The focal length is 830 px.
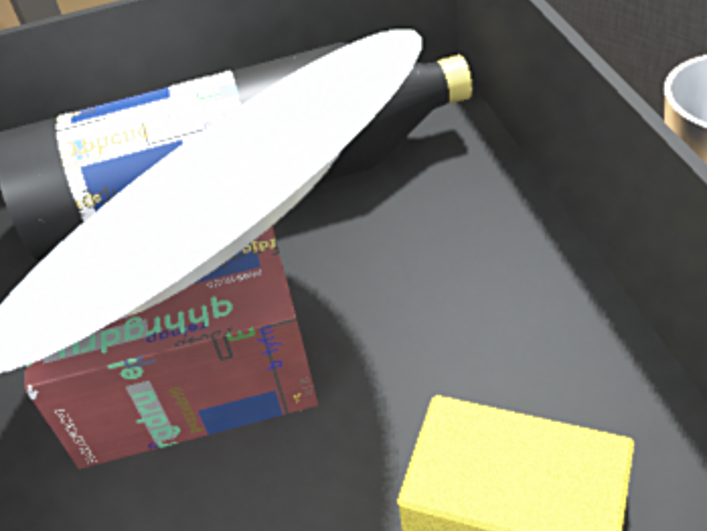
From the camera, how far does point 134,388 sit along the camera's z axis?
0.410 m

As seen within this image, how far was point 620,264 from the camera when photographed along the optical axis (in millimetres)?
485

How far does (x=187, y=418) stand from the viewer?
43.7cm

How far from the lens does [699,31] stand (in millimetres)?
911

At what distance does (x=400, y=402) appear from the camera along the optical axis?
453 mm

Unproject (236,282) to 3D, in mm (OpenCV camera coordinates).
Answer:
(-60, 9, 424)

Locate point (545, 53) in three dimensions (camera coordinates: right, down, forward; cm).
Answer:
(11.6, -12.8, 50.3)

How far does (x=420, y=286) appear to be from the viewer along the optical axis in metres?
0.510

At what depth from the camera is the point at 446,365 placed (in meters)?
0.466

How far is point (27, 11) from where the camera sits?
7.036 feet

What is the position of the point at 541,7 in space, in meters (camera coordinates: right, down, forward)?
(0.112, -0.153, 0.496)

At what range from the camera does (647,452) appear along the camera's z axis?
41.5cm
